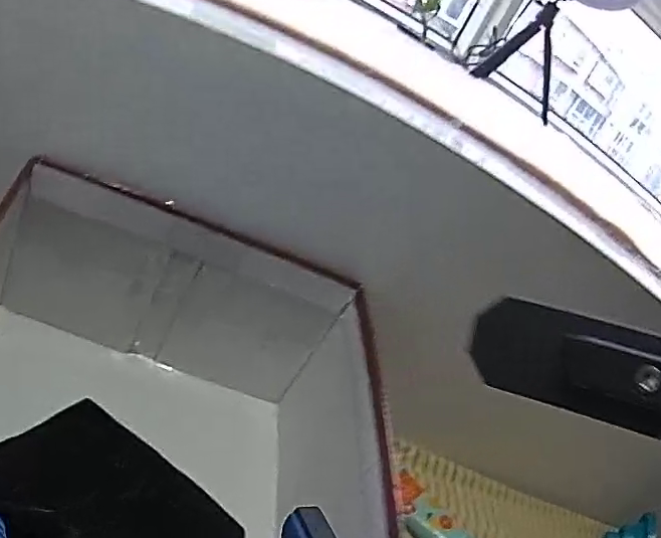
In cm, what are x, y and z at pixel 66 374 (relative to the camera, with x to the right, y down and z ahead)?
(-14.4, 5.7, 31.3)

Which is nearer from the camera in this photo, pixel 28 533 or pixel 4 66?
pixel 28 533

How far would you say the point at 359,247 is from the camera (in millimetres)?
336

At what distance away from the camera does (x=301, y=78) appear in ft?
0.93

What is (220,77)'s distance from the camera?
0.28m

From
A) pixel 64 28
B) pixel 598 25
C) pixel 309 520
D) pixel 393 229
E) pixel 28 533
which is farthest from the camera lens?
pixel 598 25

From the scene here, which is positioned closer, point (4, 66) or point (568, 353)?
point (568, 353)

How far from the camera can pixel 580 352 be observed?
0.12 m

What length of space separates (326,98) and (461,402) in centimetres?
22.3

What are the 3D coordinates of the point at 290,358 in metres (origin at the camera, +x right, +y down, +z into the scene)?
(-0.023, 0.053, 0.364)

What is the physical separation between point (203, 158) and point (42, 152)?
0.08 meters

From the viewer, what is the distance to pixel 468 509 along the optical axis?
416 millimetres

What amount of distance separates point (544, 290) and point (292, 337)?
15.6 centimetres

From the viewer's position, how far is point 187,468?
1.012 ft

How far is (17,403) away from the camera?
0.918 ft

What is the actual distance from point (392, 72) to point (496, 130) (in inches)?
4.16

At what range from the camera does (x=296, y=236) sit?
12.91 inches

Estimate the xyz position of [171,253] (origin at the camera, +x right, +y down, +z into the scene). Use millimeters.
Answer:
(-83, -8, 318)

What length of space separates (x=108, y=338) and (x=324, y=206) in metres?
0.15

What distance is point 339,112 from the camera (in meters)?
0.29

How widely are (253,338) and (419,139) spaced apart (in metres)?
0.15

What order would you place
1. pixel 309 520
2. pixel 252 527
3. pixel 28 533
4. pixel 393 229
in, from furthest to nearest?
pixel 393 229 → pixel 252 527 → pixel 28 533 → pixel 309 520

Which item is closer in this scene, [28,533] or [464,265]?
[28,533]
